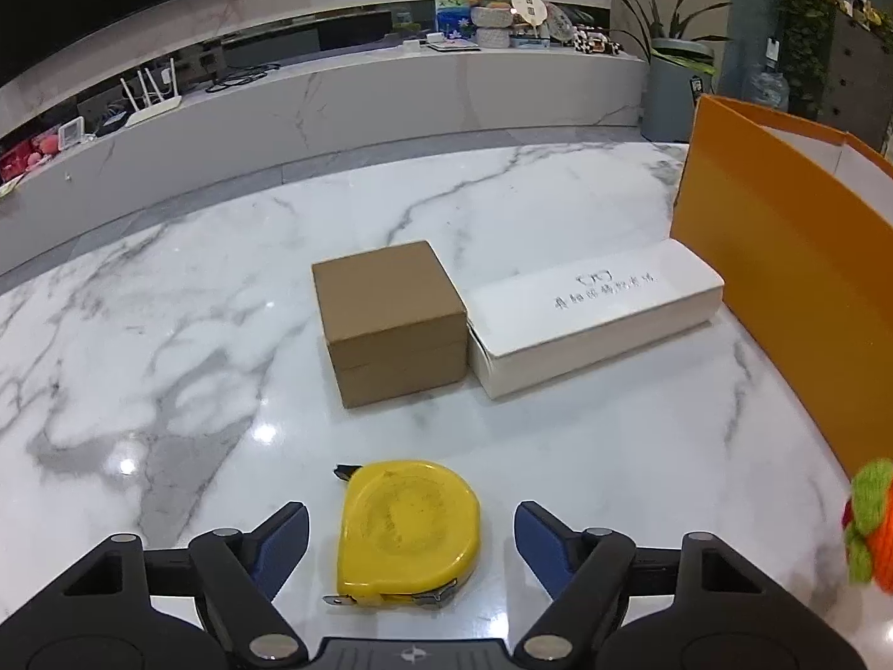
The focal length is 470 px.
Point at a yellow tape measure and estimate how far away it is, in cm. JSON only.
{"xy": [409, 532], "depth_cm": 14.7}
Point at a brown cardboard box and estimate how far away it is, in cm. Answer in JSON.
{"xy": [390, 326], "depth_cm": 17.3}
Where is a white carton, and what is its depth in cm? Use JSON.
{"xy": [593, 320], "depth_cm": 19.0}
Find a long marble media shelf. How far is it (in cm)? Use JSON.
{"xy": [349, 101], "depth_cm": 120.6}
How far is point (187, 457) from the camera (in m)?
0.19
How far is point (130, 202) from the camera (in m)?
1.21
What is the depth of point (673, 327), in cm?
21.0
